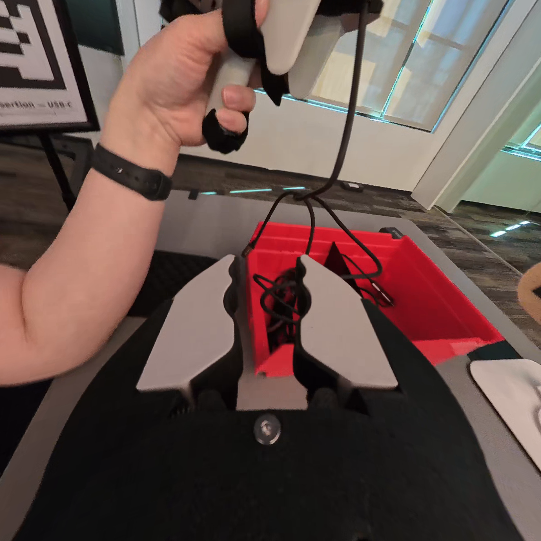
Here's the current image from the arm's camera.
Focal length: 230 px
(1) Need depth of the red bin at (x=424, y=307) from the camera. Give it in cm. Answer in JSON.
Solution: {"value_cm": 37.0}
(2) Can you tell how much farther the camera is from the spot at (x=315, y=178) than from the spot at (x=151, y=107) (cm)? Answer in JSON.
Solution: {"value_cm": 275.2}
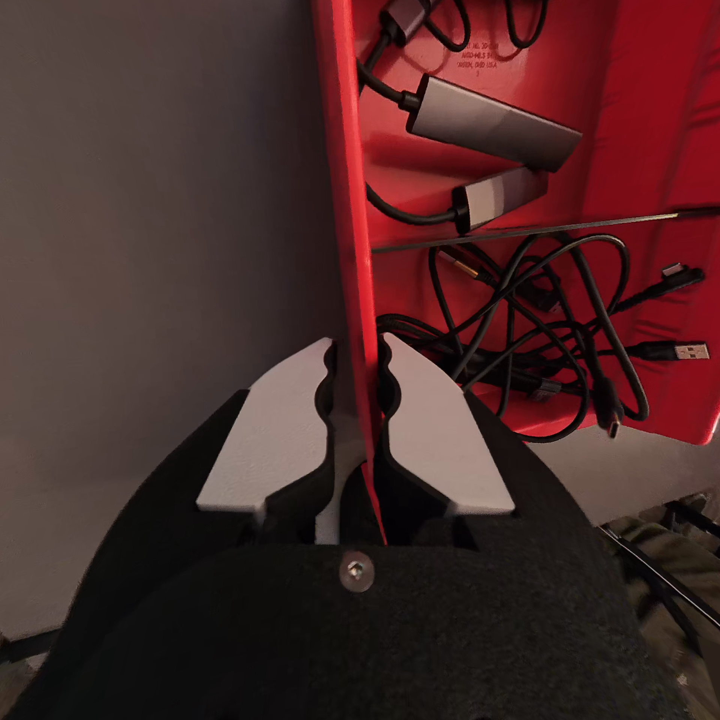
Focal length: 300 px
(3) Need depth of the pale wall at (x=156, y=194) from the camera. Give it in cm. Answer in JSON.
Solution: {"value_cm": 15.9}
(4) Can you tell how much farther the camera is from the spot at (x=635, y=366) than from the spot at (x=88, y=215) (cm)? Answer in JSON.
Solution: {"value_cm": 5.3}
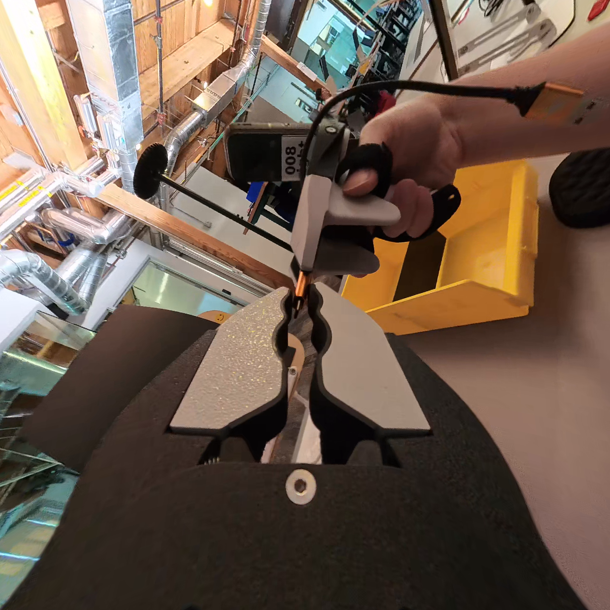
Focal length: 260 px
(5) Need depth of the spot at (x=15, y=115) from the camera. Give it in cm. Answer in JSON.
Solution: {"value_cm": 209.2}
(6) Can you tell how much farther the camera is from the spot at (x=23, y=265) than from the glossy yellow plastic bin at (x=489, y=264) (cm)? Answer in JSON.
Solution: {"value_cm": 176.8}
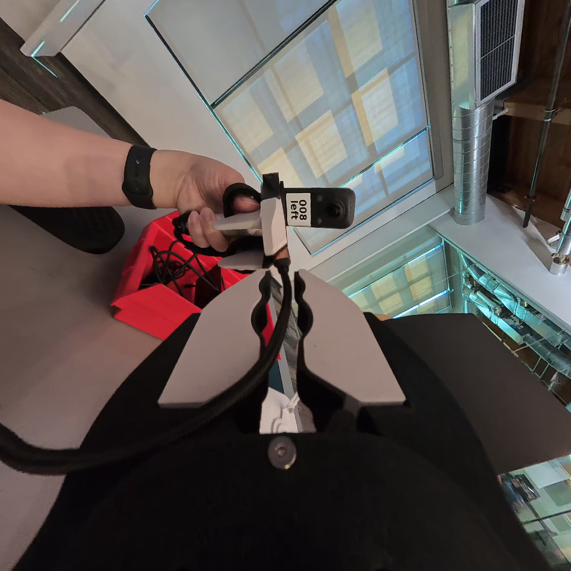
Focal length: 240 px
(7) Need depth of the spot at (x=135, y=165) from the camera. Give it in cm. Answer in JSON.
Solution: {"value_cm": 24.1}
